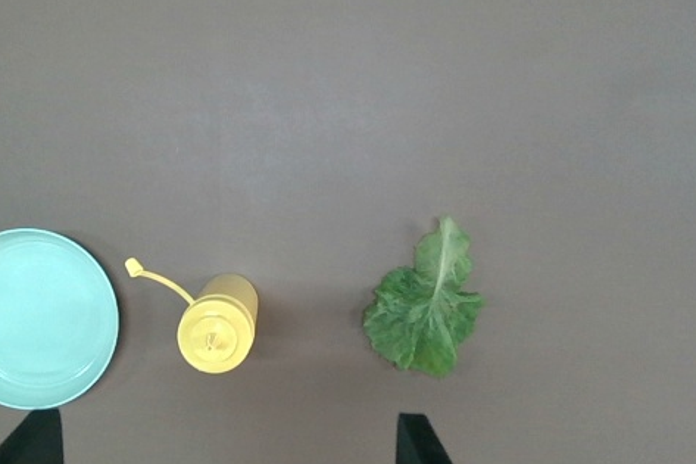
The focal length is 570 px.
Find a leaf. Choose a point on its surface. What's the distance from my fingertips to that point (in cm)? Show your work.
Where the fingertips would meet: at (235, 428), depth ≈ 16.4 cm
Leaf: at (427, 307), depth ≈ 60.6 cm
Ahead = object depth - fingertip depth = 60.6 - 16.4 = 44.2 cm
Right of the fingertips ≈ 17.5 cm
Down from the fingertips ≈ 3.2 cm
Straight-line distance = √(ahead² + right² + down²) = √(44.2² + 17.5² + 3.2²) = 47.6 cm
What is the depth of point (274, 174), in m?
0.62
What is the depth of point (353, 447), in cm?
63.7
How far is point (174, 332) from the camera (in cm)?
63.6
